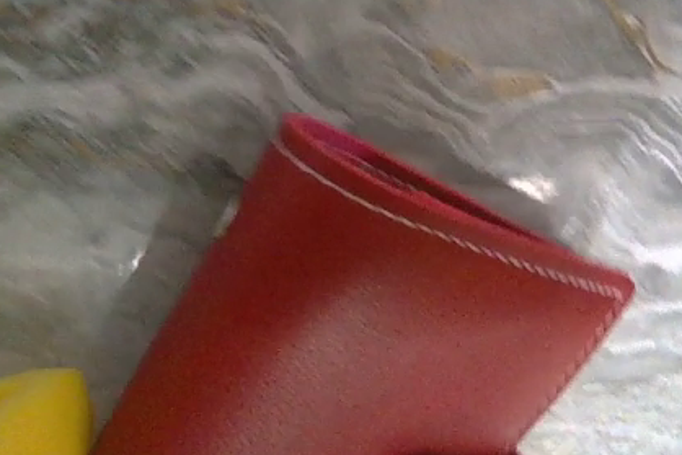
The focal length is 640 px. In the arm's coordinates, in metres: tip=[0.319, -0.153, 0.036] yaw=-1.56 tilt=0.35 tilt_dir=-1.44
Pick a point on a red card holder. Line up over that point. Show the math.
Red card holder: pixel (343, 384)
Spot straight below the gripper: (385, 395)
Gap right in the picture: about -0.006 m
Gap up in the picture: about 0.004 m
Picture right, in the arm's axes = (cos(yaw), sin(yaw)) = (cos(-1.56), sin(-1.56)) = (0.011, -1.000)
Picture up, in the arm's axes = (-sin(yaw), cos(yaw)) = (1.000, 0.011)
Move = gap right * picture right + gap up * picture up = -0.006 * (0.011, -1.000) + 0.004 * (1.000, 0.011) = (0.004, 0.006) m
New position = tip + move = (0.319, -0.153) + (0.004, 0.006) = (0.323, -0.147) m
Length of the move = sqrt(0.004^2 + 0.006^2) = 0.007 m
Lined up to begin with (within 0.02 m)? 0.007 < 0.02, so yes
